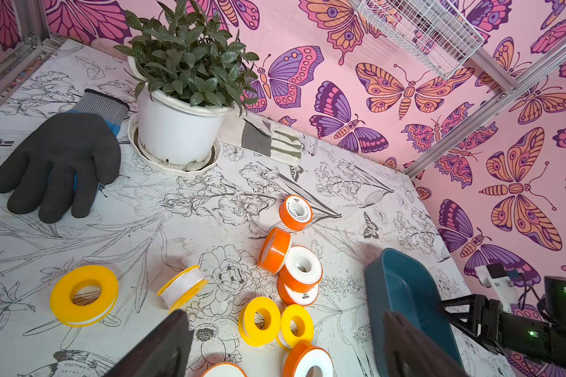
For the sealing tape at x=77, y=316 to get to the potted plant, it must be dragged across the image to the right.
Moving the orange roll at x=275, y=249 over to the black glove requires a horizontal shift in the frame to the left.
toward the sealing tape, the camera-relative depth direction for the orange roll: closer
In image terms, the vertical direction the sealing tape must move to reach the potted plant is up.
